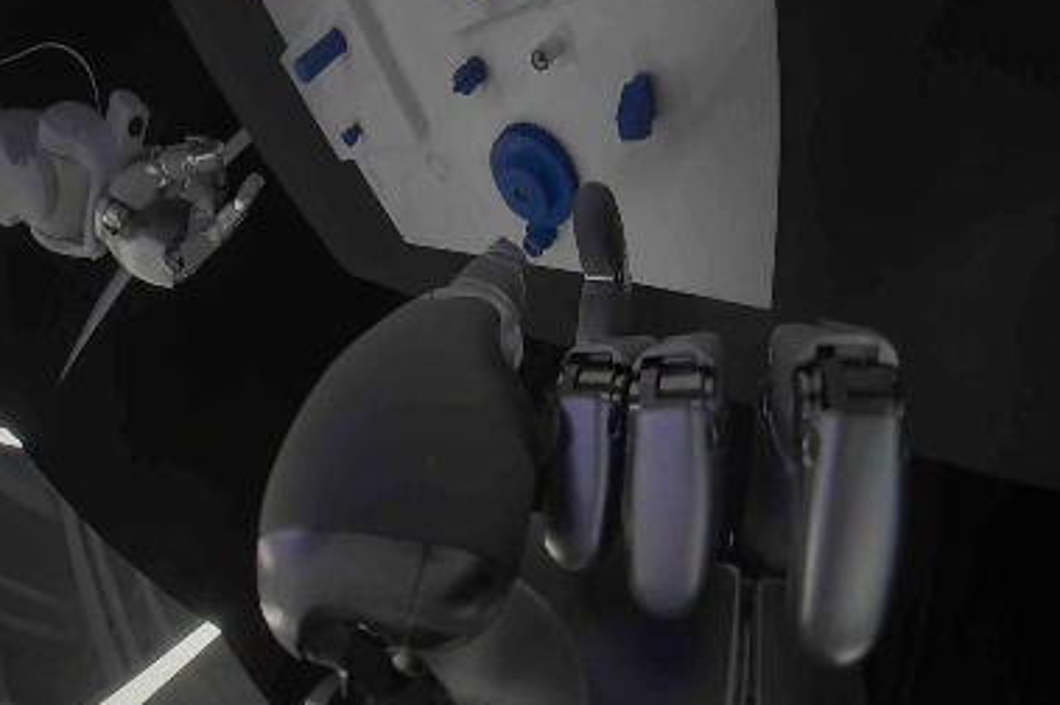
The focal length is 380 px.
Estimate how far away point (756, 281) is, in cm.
20.0
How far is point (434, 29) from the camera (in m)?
0.203
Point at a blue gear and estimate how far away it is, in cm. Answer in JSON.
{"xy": [532, 172], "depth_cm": 21.9}
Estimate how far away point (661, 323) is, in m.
0.282
